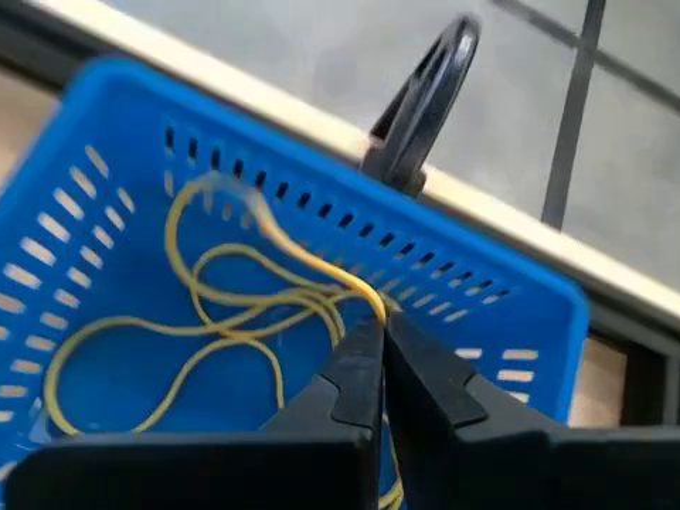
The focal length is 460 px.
the blue basket at <94, 284> camera depth: 0.147 meters
distance camera to the point at <43, 182>: 0.106 meters
extra camera distance the point at <660, 109> compared to the point at <483, 207>: 1.392 meters
the point at <568, 131>–the blue basket at <94, 284> distance: 1.554 meters
depth to the point at <31, 88>: 0.164 meters
nearer to lens (the point at <299, 262> / the point at <568, 131>): the point at <299, 262>
